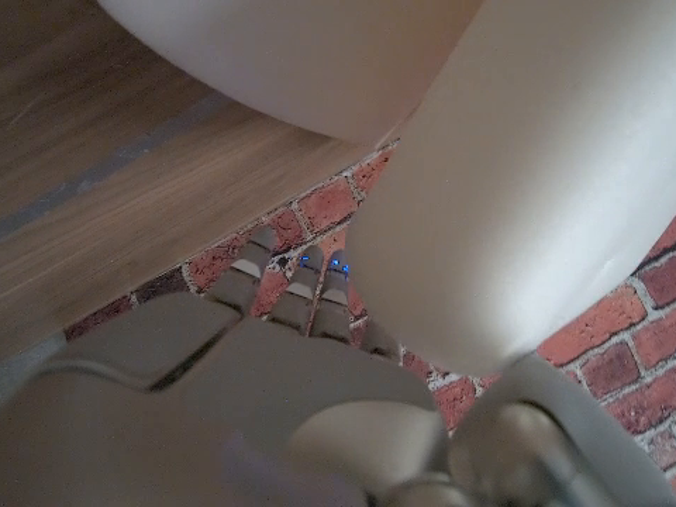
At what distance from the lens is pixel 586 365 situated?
0.45 metres

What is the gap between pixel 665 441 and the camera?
1.443ft

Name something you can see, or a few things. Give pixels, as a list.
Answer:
- foam (568,157)

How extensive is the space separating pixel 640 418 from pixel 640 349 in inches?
3.88

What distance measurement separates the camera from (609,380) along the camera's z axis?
44.9 cm

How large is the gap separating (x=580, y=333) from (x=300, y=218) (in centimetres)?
46.6

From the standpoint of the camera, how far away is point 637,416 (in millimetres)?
443

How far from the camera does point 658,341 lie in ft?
1.48

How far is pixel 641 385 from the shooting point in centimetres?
44.6

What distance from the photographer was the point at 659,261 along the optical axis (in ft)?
1.50

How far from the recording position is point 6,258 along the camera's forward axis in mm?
344

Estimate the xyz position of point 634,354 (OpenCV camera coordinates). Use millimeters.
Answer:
(466, 146, 450)

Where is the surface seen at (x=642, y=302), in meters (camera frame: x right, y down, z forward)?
(0.483, 0.071, 0.455)
